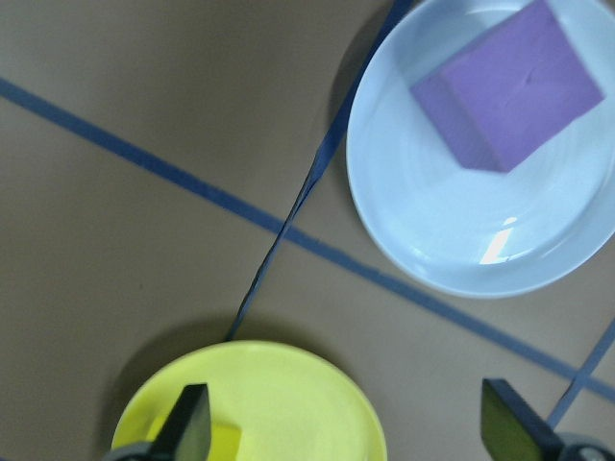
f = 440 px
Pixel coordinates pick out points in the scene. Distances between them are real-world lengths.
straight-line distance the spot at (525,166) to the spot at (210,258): 22 cm
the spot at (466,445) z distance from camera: 35 cm
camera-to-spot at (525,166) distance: 30 cm
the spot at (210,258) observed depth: 31 cm
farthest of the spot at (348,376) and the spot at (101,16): the spot at (348,376)
